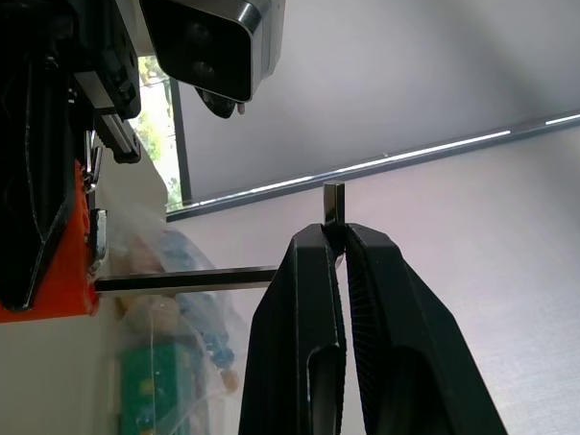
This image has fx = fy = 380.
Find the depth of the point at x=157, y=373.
It's about 40.0 cm away.
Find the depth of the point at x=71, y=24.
It's about 9.8 cm away.
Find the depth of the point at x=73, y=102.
It's about 10.6 cm away.
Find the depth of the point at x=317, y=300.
It's about 6.6 cm away.
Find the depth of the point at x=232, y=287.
It's about 11.4 cm away.
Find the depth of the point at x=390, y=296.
It's about 6.7 cm away.
